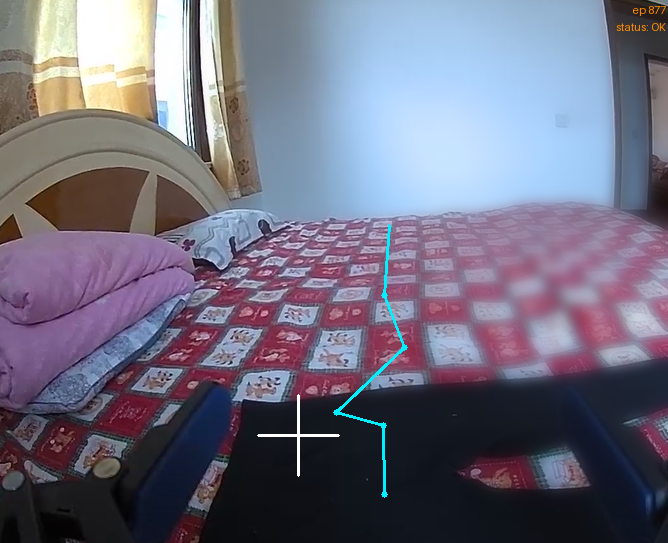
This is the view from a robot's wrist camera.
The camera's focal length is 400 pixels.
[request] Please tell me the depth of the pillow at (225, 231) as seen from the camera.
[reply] 1259 mm
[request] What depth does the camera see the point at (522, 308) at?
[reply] 723 mm
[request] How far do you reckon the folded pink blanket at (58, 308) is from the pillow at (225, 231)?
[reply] 772 mm
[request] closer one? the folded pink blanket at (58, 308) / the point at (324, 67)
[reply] the folded pink blanket at (58, 308)
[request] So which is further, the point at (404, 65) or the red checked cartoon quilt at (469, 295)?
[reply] the point at (404, 65)
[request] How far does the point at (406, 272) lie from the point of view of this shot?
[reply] 976 mm
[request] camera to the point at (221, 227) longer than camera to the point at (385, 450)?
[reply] yes
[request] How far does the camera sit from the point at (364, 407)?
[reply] 481 mm
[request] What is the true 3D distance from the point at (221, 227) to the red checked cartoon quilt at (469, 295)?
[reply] 831 mm
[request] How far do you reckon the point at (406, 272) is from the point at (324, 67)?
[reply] 1921 mm
